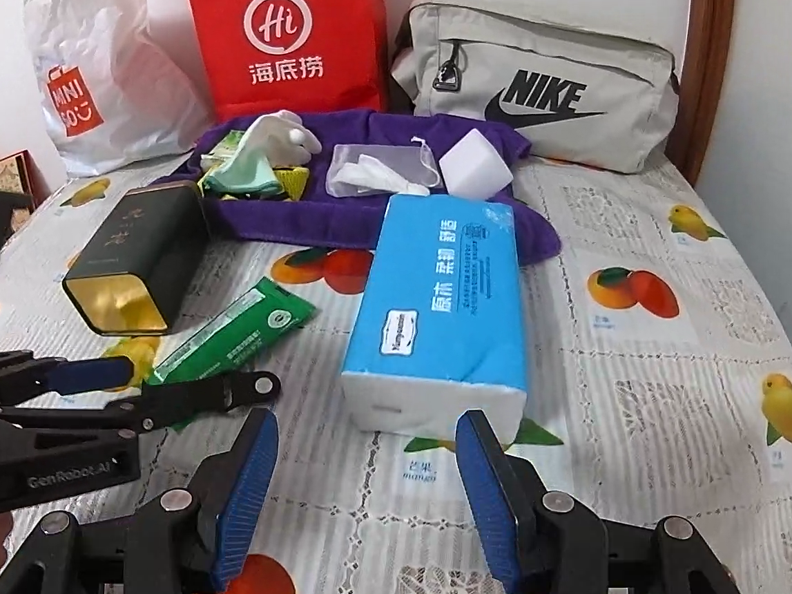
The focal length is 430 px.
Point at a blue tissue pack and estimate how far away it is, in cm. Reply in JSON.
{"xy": [442, 311], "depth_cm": 20.9}
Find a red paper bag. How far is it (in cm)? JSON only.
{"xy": [290, 21], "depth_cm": 41.3}
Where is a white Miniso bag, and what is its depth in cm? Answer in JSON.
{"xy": [97, 69], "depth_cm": 37.6}
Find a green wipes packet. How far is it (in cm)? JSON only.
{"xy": [235, 335], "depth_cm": 28.0}
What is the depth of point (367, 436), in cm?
22.8
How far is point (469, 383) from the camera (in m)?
0.18
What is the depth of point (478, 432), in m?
0.11
